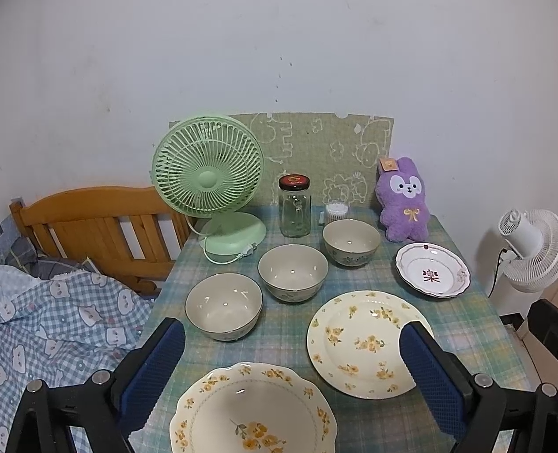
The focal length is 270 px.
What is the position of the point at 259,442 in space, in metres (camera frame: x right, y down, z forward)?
(-0.030, 0.280, 0.270)

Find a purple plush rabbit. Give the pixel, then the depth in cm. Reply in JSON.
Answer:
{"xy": [404, 200], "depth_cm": 61.3}

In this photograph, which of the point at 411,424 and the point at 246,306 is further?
the point at 246,306

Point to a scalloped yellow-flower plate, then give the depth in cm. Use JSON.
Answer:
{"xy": [254, 432], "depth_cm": 28.3}

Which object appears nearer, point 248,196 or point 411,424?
point 411,424

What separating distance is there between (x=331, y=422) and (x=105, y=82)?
92.6cm

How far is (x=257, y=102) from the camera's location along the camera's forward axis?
628 mm

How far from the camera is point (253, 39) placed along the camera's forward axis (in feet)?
1.76

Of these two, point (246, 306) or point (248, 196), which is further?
point (248, 196)

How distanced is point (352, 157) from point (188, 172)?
42.9 centimetres

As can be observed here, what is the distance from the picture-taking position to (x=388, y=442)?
25.4 centimetres

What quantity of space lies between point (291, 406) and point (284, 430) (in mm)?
38

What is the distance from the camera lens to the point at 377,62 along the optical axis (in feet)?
1.79

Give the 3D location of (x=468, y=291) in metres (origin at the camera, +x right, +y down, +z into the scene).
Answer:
(0.408, 0.135, 0.471)

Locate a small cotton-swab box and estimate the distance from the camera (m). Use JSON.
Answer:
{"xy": [336, 211], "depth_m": 0.635}

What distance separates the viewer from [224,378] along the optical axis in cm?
33.7

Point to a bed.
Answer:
[46,324]

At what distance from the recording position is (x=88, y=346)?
588mm

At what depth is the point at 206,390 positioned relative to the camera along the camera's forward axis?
1.053ft

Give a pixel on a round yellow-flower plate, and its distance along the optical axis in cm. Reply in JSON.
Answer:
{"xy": [366, 343], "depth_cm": 39.6}

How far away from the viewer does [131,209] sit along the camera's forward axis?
2.524ft

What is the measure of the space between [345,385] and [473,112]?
0.76 meters

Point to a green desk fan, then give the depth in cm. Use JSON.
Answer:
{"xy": [209, 182], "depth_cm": 47.7}
